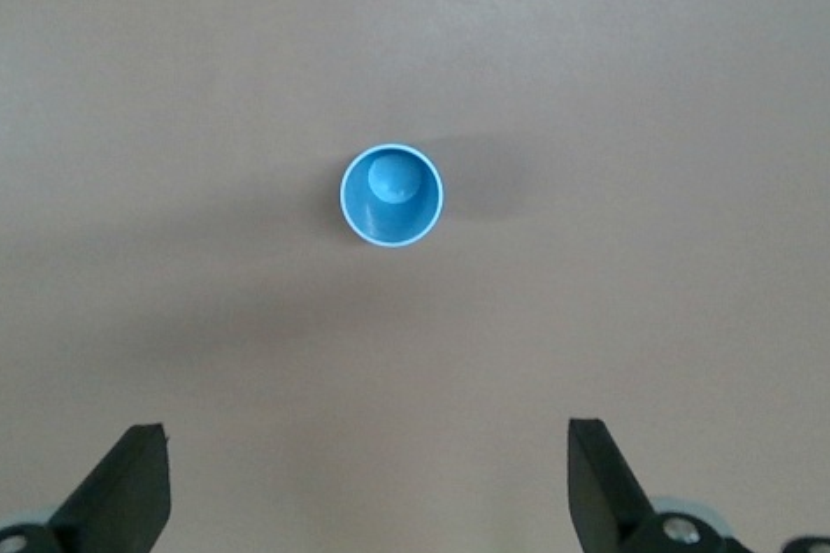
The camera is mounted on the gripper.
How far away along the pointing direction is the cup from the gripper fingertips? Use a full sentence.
The forward distance from the fingertips along the gripper's axis to the cup is 0.447 meters.
